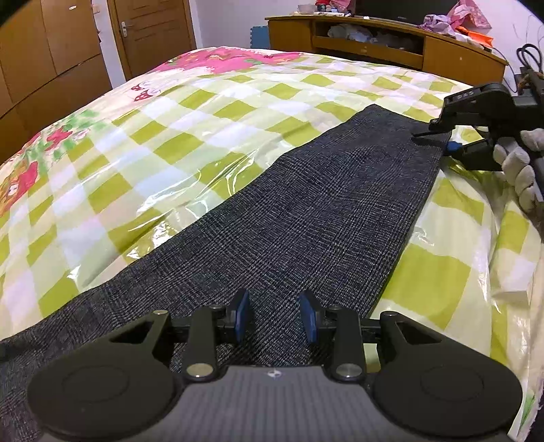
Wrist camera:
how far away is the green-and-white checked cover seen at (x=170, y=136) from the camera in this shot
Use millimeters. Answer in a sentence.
The green-and-white checked cover seen at (x=170, y=136) has a depth from the camera of 345 millimeters.
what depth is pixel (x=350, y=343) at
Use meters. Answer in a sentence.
Along the camera's viewing axis, pixel (x=350, y=343) is 0.074 meters out.
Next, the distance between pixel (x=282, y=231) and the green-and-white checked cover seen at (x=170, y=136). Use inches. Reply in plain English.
Straight-line distance, pixel (x=282, y=231) to the green-and-white checked cover seen at (x=170, y=136): 10.3 inches.
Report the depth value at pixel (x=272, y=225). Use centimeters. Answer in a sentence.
The estimated depth of pixel (x=272, y=225) from the camera is 21.4 centimeters.
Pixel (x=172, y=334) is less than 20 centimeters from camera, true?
yep
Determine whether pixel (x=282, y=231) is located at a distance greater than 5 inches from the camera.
yep
